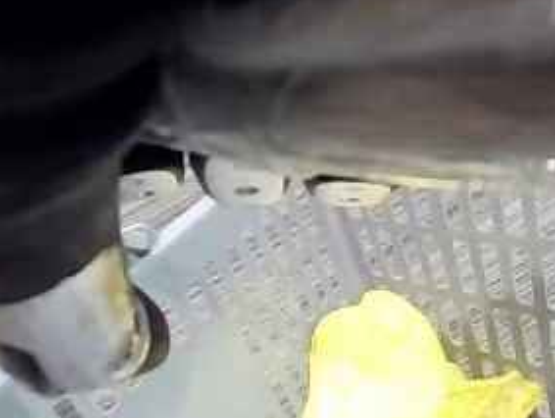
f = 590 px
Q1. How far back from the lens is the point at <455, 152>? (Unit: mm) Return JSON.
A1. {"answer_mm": 68}

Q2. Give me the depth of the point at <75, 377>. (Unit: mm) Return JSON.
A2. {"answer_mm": 94}

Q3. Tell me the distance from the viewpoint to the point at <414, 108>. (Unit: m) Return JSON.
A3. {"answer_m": 0.065}

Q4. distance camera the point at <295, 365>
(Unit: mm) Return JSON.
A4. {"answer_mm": 304}

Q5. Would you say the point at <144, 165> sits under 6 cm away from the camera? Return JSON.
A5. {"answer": false}

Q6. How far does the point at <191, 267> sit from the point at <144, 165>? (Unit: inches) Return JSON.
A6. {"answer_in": 6.0}

